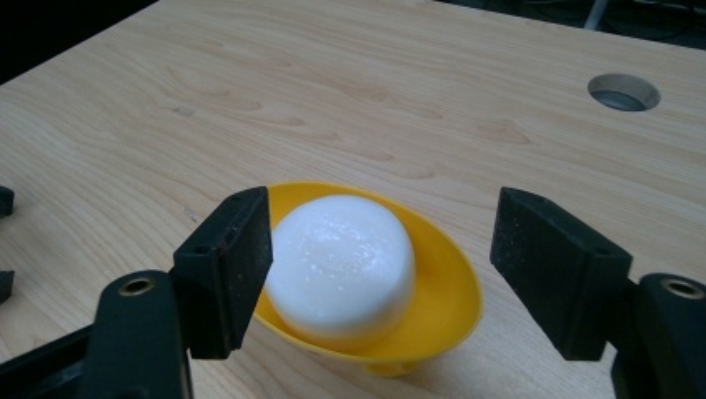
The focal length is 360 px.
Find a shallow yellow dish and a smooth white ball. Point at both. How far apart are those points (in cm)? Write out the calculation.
Shallow yellow dish: pixel (442, 316), depth ≈ 15.0 cm
Smooth white ball: pixel (338, 286), depth ≈ 14.0 cm
Difference across the image ≈ 4.5 cm
Depth difference = 15.0 − 14.0 = 1.0 cm
Straight-line distance = √(difference across the image² + depth difference²) = √(4.5² + 1.0²) = 4.6 cm
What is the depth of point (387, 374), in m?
0.174
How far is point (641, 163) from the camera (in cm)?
24.0
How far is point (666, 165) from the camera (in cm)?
23.7
